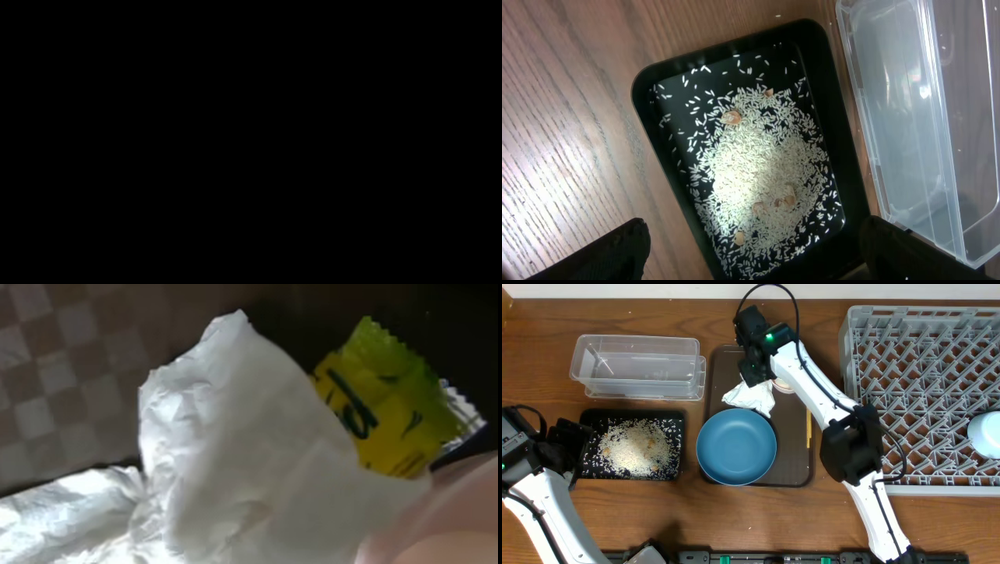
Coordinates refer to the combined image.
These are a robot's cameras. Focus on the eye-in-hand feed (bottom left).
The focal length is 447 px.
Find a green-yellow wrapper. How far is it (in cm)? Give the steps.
Pixel: (379, 406)
Endpoints: (333, 352), (439, 458)
Apparent span = √((439 - 333)² + (458 - 352)²) = 150 px
Real span ≈ 4.1 cm
Depth = focal length · real span / apparent span = 447 · 4.1 / 150 = 12.2 cm
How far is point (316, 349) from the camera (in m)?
0.149
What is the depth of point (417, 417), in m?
0.117
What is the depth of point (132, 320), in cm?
14.8
